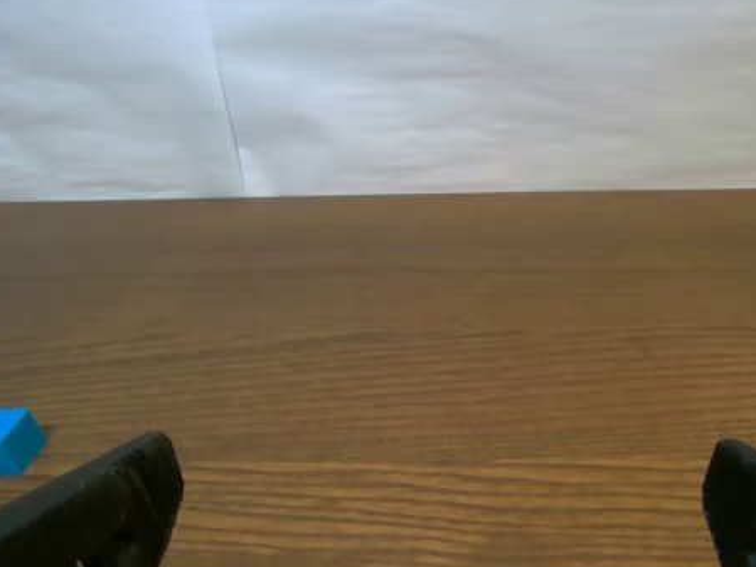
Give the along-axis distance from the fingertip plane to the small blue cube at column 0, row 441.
6 inches
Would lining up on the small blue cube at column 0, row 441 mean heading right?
Nope
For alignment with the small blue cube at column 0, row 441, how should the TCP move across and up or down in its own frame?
Left 10 inches / down 5 inches
